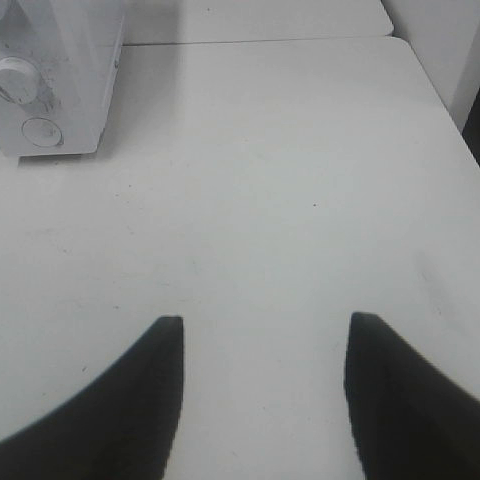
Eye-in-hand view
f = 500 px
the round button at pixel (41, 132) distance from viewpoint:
0.49 m.
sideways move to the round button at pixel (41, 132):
0.21 m left.
